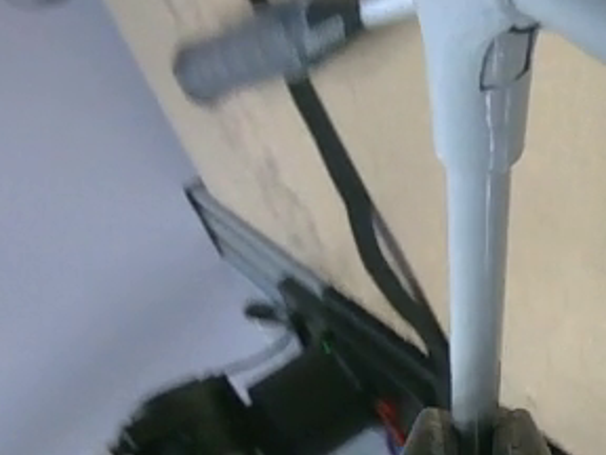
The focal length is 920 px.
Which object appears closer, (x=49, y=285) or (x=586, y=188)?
(x=586, y=188)

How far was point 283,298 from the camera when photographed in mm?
615

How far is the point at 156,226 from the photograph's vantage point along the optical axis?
30.80 inches

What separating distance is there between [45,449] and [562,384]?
0.591 meters

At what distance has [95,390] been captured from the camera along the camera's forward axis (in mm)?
799

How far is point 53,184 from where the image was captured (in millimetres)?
744

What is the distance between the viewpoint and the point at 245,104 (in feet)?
1.590

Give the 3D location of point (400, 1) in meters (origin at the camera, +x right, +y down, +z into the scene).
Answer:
(0.025, -0.057, 0.236)

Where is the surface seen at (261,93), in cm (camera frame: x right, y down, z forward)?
(-1.7, -6.1, 44.3)

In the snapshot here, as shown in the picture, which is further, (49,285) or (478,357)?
(49,285)

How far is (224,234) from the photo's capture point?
742mm

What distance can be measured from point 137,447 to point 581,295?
286 millimetres

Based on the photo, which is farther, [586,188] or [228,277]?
[228,277]

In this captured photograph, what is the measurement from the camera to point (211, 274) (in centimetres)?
81.2

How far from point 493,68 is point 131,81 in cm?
67.0

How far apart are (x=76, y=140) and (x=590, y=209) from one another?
1.868 feet

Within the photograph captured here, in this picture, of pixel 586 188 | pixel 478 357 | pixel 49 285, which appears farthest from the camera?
pixel 49 285

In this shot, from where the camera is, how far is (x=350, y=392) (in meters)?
0.518

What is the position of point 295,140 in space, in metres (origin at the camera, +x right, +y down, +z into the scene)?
(-0.001, -0.039, 0.435)

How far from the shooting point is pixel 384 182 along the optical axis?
1.159ft

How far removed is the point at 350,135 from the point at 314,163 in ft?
0.229

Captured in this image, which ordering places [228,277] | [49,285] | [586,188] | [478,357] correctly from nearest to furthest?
[478,357] → [586,188] → [49,285] → [228,277]

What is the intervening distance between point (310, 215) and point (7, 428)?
16.17 inches
